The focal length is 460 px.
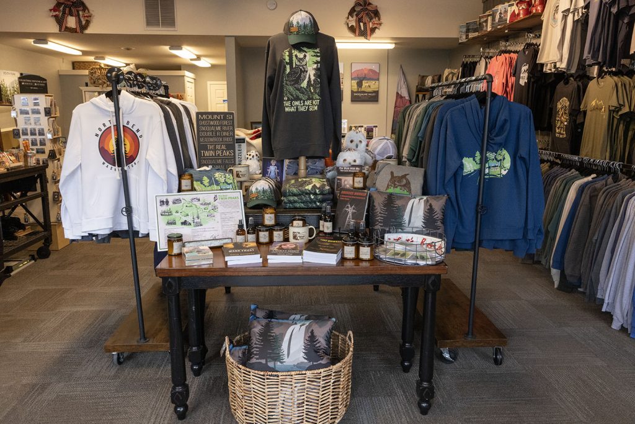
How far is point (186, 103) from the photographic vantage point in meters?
3.05

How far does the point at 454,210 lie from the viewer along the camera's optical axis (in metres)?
2.47

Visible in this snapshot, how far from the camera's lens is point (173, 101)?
9.30 feet

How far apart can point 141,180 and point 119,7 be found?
16.0 feet

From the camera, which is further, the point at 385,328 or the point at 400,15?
the point at 400,15

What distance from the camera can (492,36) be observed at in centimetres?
572

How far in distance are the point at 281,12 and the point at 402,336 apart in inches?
201

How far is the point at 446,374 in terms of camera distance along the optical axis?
8.40ft

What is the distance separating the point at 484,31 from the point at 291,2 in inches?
101

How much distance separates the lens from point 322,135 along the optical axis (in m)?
2.82

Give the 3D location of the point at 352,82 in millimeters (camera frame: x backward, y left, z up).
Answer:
(-7426, -564, 2077)

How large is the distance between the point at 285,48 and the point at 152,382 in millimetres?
2035

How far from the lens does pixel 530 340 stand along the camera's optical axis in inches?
117

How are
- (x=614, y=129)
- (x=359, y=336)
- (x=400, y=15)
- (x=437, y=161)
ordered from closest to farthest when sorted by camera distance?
(x=437, y=161) < (x=359, y=336) < (x=614, y=129) < (x=400, y=15)

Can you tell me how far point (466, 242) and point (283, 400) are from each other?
1295 mm

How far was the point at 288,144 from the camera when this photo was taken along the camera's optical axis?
9.25ft

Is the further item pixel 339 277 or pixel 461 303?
pixel 461 303

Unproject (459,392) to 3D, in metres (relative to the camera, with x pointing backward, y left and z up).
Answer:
(-2.39, -0.73, -0.93)

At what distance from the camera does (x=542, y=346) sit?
113 inches

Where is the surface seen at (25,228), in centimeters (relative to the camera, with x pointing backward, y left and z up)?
(-469, 297, -17)

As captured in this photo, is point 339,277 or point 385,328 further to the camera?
point 385,328

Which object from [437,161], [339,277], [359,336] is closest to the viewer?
[339,277]

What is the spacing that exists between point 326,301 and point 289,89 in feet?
5.44
